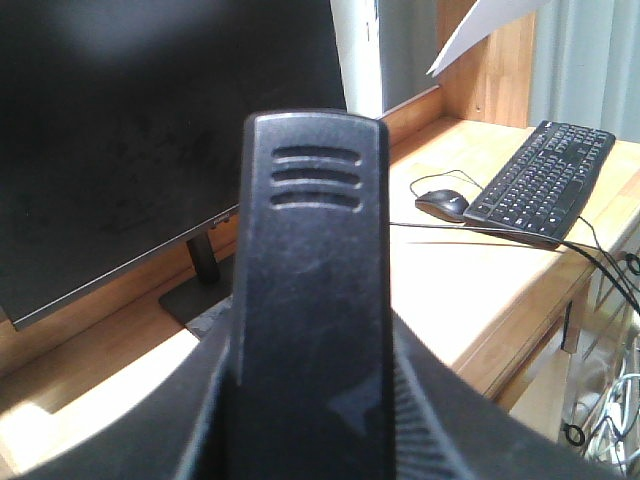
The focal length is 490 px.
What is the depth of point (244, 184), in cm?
10.1
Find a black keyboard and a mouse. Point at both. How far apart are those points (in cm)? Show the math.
Black keyboard: at (545, 179), depth ≈ 87.4 cm
Mouse: at (443, 204), depth ≈ 85.3 cm
Gap in the image plane ≈ 19.0 cm
Depth gap = 87.4 - 85.3 = 2.1 cm
Distance = √(gap in the image plane² + depth gap²) = √(19.0² + 2.1²) = 19.1 cm
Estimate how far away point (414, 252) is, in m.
0.772
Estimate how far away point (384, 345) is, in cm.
8.0
